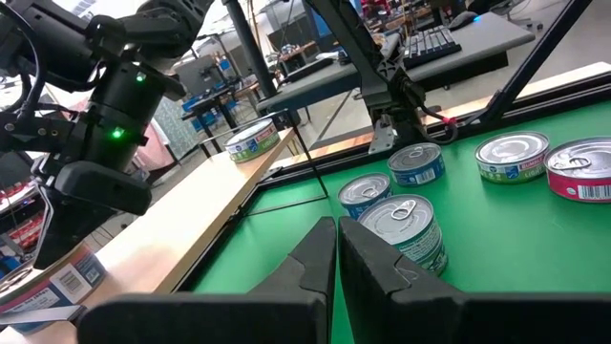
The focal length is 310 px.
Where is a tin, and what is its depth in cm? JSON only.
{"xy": [578, 161], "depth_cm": 33.5}
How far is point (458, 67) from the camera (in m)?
0.790
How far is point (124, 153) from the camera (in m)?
0.297
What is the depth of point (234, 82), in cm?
434.5
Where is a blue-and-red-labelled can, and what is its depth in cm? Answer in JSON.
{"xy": [416, 166], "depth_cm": 47.3}
